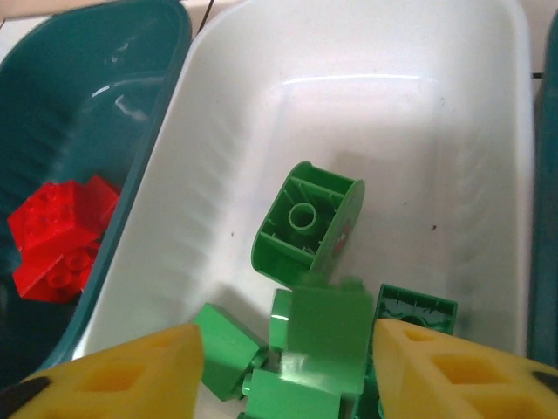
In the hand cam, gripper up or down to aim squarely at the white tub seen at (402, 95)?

up

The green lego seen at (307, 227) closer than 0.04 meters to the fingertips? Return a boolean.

false

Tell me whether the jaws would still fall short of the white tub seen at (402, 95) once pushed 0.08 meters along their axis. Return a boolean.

true

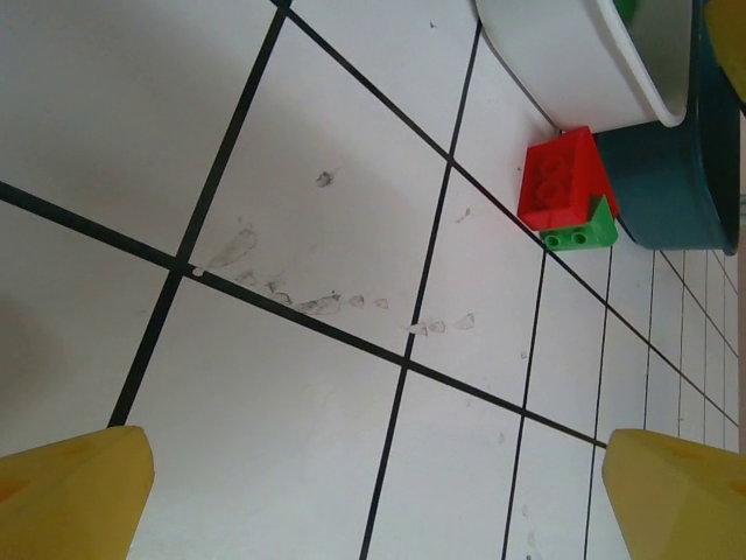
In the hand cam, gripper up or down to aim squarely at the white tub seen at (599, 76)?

up

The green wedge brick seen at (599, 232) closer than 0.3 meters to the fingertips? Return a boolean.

true

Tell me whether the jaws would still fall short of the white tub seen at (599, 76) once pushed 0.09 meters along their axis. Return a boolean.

true

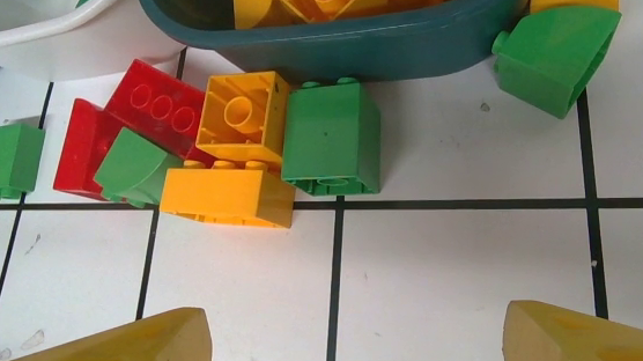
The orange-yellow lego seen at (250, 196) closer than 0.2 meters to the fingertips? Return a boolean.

true

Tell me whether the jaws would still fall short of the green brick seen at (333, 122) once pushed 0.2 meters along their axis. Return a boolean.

false

